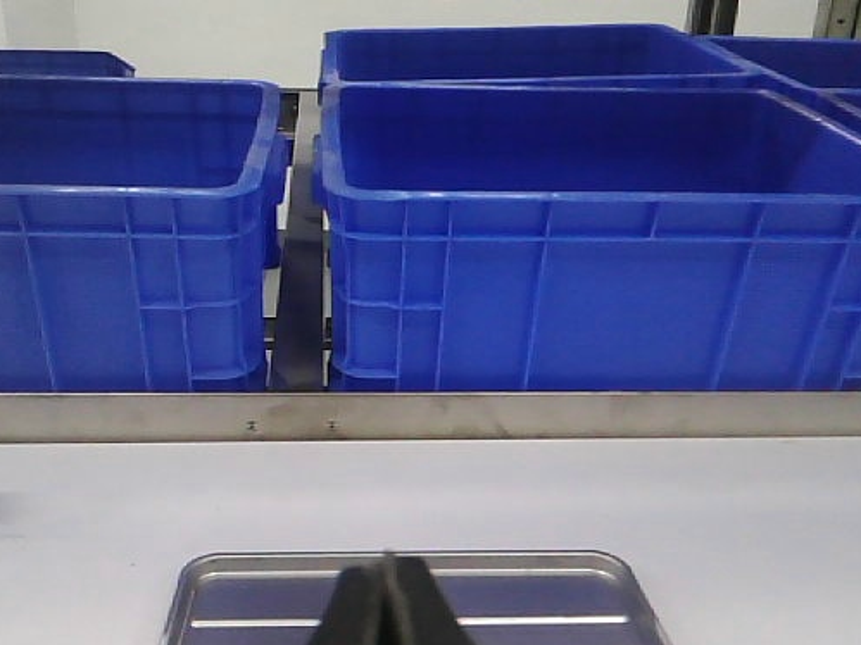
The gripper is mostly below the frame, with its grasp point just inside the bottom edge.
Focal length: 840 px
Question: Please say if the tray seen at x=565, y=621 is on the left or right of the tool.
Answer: From what I can see, right.

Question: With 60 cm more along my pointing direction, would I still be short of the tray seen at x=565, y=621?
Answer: no

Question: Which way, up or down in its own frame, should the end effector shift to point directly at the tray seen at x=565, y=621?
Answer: Move down.

